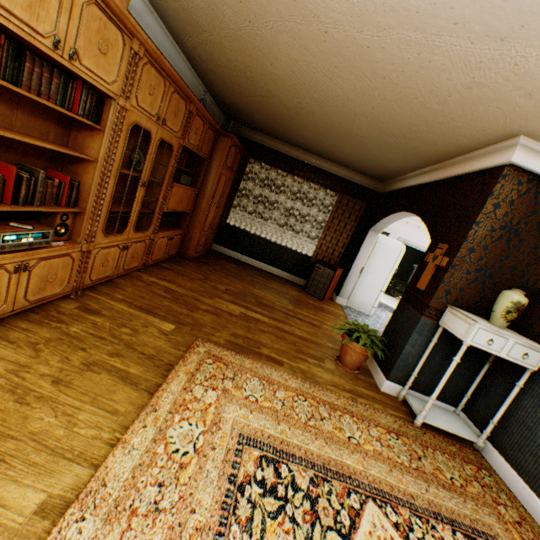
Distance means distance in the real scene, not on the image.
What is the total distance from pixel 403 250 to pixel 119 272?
6359mm

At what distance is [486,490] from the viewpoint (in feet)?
8.02

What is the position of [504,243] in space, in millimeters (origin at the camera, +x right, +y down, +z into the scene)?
(2670, -302, 3068)

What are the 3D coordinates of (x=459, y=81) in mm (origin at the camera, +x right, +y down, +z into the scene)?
(1620, -1612, 2309)

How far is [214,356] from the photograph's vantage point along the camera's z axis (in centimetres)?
278

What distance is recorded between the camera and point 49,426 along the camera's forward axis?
158cm

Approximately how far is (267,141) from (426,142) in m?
4.10

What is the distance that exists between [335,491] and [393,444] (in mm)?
1022

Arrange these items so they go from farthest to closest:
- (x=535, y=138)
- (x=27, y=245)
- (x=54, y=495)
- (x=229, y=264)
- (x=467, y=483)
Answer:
(x=229, y=264)
(x=535, y=138)
(x=467, y=483)
(x=27, y=245)
(x=54, y=495)

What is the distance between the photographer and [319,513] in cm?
167

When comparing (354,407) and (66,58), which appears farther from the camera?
(354,407)

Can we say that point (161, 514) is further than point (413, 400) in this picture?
No

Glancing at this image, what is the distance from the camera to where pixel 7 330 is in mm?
2115

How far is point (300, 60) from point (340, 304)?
5.48 meters

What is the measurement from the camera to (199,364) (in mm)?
2570

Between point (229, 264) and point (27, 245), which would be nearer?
point (27, 245)

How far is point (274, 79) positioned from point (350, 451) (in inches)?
171

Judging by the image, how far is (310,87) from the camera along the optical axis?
135 inches

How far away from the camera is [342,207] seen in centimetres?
692

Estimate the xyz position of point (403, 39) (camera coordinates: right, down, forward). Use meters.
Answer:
(1.04, -1.80, 2.11)

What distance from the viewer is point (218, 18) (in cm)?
279

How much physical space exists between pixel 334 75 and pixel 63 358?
3.74 m

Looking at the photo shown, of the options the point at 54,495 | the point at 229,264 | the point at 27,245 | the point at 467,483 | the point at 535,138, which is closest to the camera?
the point at 54,495
